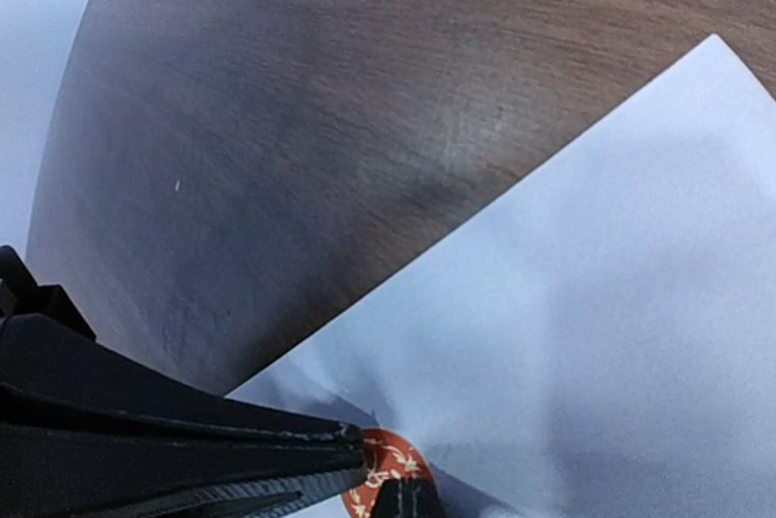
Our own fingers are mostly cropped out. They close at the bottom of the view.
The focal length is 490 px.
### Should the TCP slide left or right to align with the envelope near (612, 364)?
right

